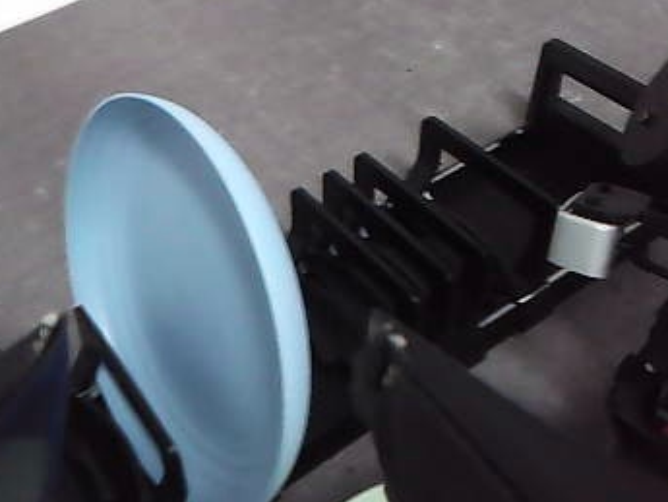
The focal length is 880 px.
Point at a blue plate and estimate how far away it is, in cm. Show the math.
Pixel: (184, 276)
Endpoints: (97, 109), (288, 472)
Apparent size = √((288 − 97)² + (472 − 109)²) = 410 px
Real size ≈ 19.4 cm
Distance = focal length × real size ÷ apparent size = 880 × 19.4 ÷ 410 = 41.6 cm
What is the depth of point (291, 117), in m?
0.67
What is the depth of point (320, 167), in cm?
62.5
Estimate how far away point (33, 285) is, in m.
0.58
